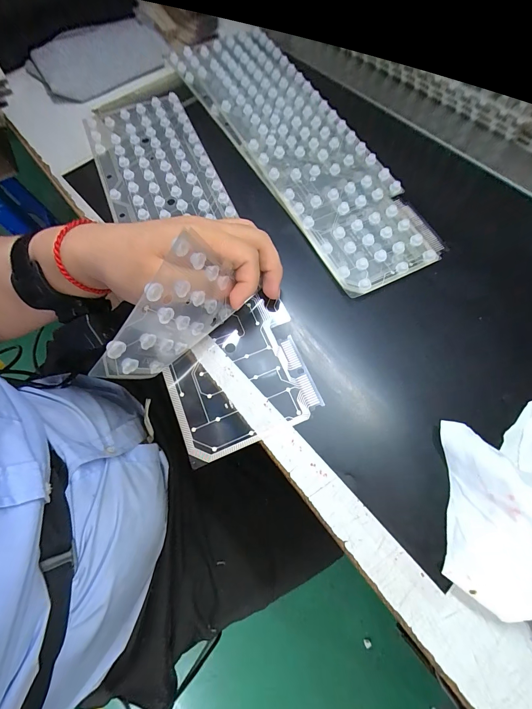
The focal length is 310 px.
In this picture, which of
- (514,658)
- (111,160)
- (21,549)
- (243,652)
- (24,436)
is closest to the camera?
(514,658)

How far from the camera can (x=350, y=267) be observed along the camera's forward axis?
0.898 ft

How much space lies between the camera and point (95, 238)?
22.9 centimetres

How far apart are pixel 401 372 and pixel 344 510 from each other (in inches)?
9.86

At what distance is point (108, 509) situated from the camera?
0.282 m

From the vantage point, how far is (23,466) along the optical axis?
0.760ft

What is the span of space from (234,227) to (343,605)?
1115 millimetres

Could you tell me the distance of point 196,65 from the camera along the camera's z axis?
35.6 centimetres

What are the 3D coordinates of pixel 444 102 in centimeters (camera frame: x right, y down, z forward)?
(21.5, -30.3, 37.4)

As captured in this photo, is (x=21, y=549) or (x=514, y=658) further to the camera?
(x=21, y=549)

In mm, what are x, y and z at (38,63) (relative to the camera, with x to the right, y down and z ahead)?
(-267, -342, 365)

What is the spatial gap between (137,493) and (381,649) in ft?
3.124

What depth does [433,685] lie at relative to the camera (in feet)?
2.485

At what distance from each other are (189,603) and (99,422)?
235 millimetres

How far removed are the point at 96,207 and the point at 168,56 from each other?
0.742 ft

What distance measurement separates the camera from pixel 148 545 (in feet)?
1.025

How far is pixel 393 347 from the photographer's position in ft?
1.256

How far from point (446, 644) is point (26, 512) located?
28.2 cm

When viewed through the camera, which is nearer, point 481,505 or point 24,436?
point 481,505

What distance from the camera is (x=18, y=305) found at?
27.6 cm

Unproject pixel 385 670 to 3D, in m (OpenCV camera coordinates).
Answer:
(0.312, 0.827, 0.814)

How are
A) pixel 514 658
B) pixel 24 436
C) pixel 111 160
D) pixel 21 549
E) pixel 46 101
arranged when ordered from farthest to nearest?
1. pixel 46 101
2. pixel 111 160
3. pixel 24 436
4. pixel 21 549
5. pixel 514 658
